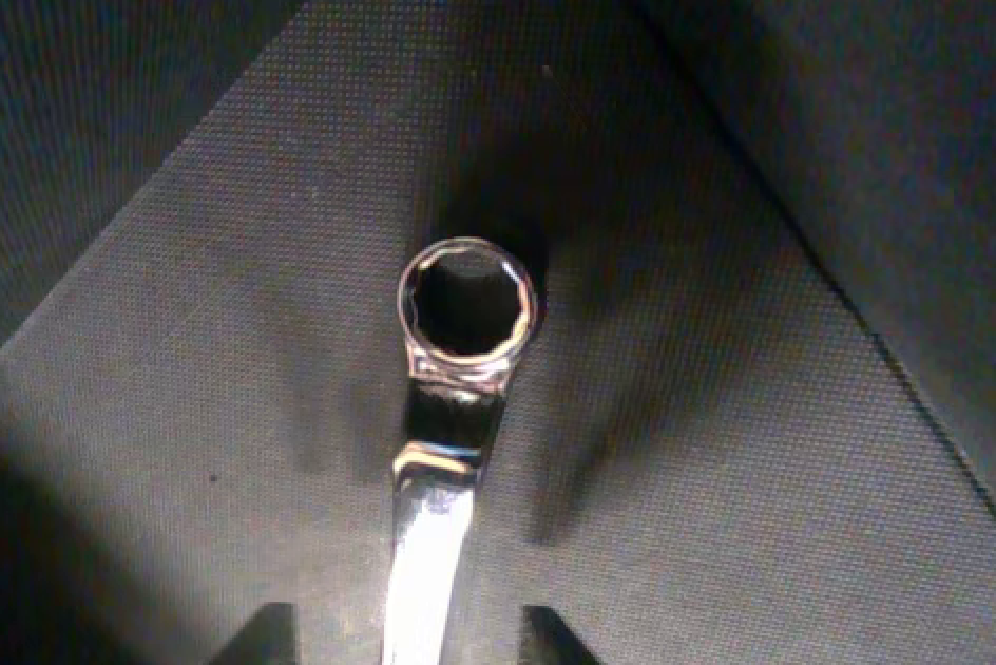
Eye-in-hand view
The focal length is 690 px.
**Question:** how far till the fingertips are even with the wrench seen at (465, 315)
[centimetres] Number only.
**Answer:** 2

